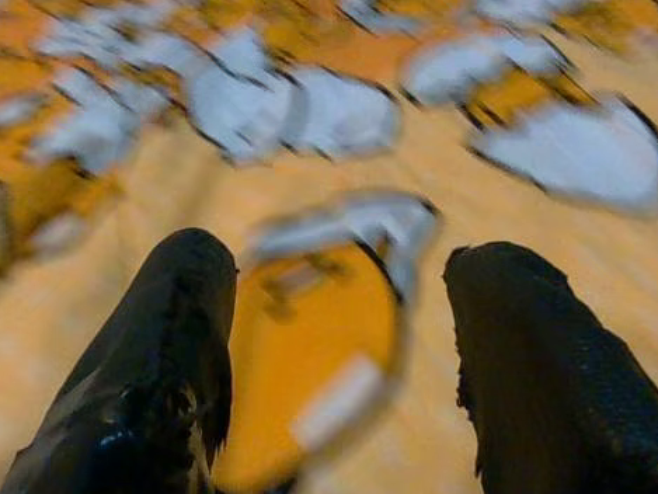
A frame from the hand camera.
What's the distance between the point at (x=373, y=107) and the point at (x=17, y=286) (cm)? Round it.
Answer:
28 cm
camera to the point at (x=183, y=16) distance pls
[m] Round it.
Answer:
0.69 m.
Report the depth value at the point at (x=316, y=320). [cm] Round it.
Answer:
About 29 cm.
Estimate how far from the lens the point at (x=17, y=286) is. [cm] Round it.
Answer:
It's roughly 30 cm from the lens.
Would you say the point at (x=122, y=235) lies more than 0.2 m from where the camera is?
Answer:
yes
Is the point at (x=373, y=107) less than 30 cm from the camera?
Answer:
no
